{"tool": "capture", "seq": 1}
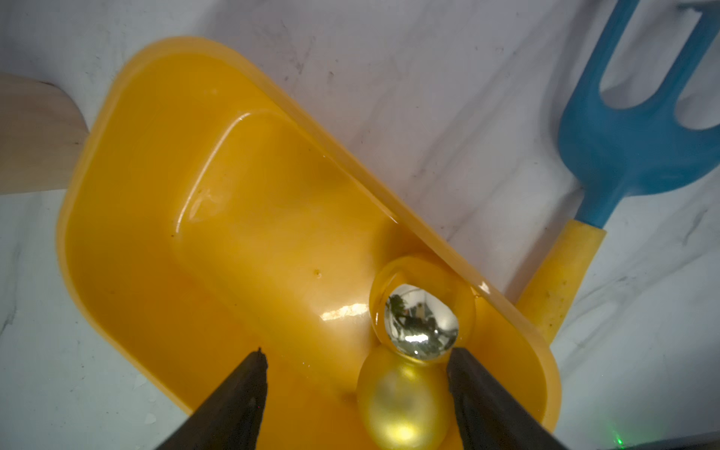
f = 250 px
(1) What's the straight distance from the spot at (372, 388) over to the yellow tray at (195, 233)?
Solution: About 6 in
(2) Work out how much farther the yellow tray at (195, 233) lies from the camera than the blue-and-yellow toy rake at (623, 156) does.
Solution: About 3 in
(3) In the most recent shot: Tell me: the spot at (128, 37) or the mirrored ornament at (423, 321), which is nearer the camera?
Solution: The mirrored ornament at (423, 321)
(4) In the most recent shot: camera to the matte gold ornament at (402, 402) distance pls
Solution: About 5 in
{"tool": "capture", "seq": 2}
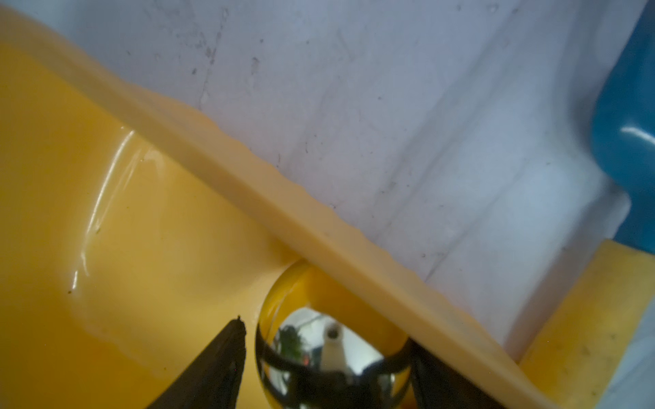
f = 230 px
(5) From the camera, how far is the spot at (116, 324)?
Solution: About 5 in
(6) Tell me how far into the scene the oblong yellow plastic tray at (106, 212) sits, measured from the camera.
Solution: About 5 in
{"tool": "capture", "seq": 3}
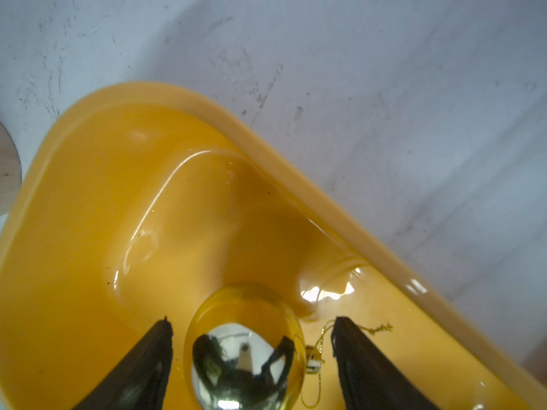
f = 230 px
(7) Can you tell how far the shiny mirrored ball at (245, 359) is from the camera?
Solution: About 4 in
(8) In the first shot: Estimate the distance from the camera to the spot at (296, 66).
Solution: About 6 in
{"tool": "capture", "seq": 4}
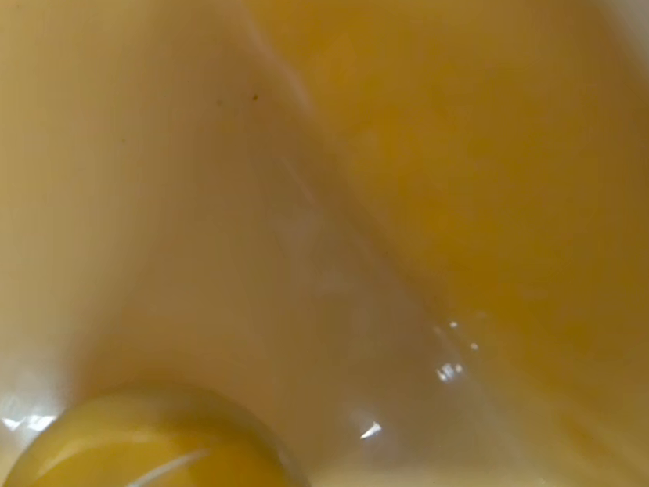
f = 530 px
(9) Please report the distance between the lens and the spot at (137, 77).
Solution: About 4 in
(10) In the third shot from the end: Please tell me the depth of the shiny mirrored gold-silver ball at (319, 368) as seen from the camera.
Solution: About 3 in
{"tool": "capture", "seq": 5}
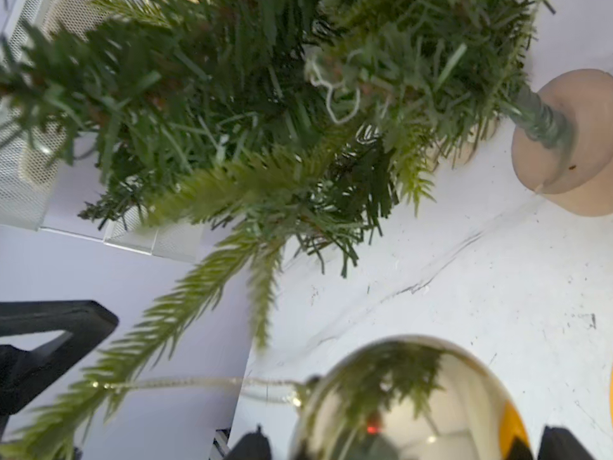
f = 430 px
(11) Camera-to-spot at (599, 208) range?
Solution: About 9 in
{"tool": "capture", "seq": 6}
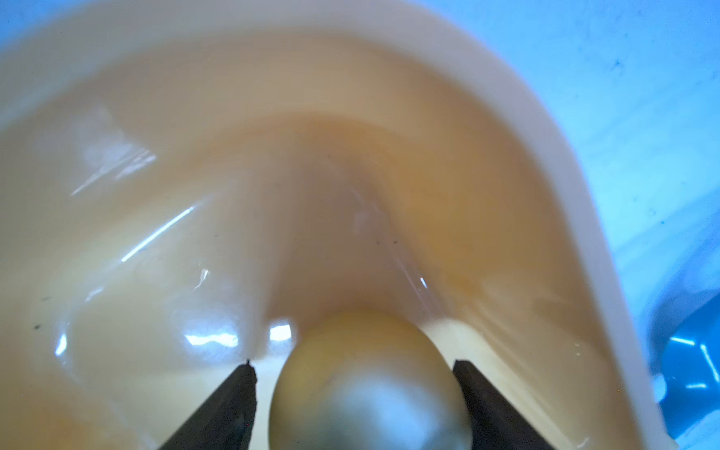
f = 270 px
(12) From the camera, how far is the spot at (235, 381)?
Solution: About 3 in
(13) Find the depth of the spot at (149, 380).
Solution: About 4 in
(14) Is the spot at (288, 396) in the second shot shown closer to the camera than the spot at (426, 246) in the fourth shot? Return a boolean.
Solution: True
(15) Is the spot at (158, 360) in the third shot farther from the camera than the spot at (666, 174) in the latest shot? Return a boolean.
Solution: False
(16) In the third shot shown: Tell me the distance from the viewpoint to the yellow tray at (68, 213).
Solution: About 4 in
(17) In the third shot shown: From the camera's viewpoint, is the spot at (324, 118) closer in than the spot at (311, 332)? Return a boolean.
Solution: True
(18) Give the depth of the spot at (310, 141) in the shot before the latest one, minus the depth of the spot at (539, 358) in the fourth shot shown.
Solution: 1 in
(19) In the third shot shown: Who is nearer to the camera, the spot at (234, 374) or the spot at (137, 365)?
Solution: The spot at (137, 365)
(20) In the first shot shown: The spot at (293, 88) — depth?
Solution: About 6 in
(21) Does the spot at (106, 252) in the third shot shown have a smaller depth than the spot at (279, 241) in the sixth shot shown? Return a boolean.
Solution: False
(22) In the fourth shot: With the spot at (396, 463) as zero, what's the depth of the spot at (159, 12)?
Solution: About -1 in
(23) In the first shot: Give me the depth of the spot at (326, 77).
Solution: About 6 in
